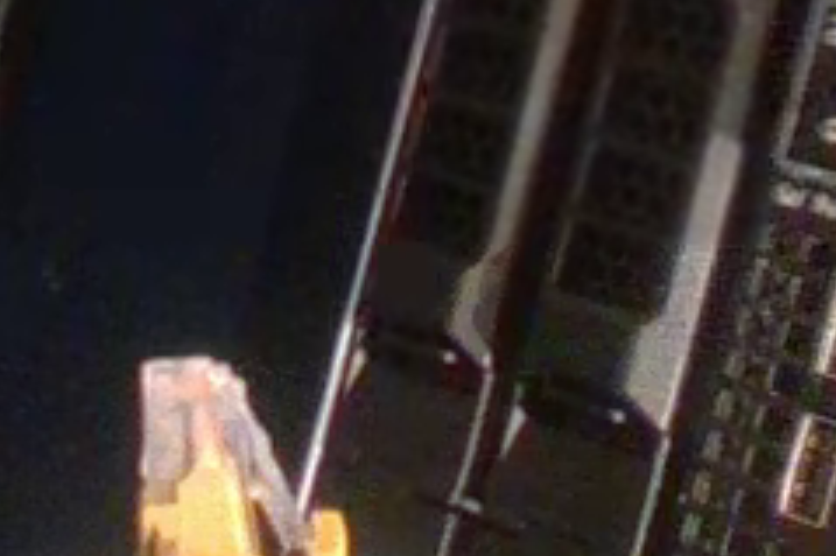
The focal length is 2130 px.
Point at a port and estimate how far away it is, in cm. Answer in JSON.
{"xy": [820, 442], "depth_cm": 26.4}
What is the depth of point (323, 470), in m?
0.306
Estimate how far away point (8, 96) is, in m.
0.379
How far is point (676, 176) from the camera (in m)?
0.279
